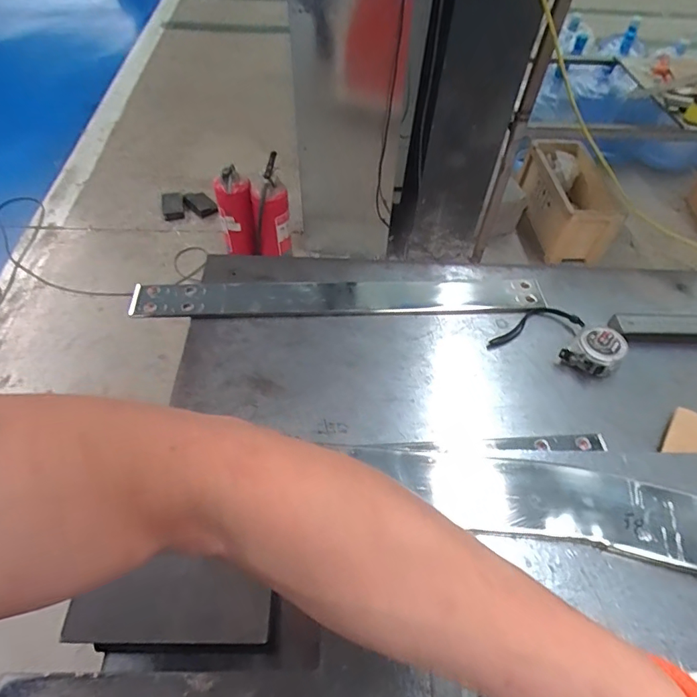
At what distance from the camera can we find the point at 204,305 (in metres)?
0.651

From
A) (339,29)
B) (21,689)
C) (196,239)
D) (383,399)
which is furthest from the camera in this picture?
(196,239)

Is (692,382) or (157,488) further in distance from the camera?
(692,382)

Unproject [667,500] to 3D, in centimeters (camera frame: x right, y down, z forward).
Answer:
(24.1, 11.5, 35.9)

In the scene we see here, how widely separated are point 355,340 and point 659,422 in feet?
1.264

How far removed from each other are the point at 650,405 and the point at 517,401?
16.4cm

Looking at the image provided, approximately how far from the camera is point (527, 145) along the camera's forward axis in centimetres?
222.2

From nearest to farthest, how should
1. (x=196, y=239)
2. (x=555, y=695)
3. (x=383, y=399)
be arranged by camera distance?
1. (x=555, y=695)
2. (x=383, y=399)
3. (x=196, y=239)

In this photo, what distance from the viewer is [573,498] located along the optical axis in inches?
14.09

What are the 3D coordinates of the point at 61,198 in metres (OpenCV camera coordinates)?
(-1.320, -0.690, 2.182)

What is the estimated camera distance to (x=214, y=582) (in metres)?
0.364

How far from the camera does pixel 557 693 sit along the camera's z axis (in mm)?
178

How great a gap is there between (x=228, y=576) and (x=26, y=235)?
2.188m

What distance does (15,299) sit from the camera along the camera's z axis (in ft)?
5.963

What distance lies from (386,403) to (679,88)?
2.039 metres

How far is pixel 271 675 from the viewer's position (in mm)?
291

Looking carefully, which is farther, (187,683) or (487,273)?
(487,273)

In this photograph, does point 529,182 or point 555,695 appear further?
point 529,182

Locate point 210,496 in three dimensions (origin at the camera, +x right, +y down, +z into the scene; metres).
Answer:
(-0.057, 0.062, 0.197)

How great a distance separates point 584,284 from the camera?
703mm

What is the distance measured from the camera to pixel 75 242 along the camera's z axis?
192.3cm

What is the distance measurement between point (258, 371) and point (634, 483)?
1.378 feet

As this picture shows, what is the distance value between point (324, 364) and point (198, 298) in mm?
204
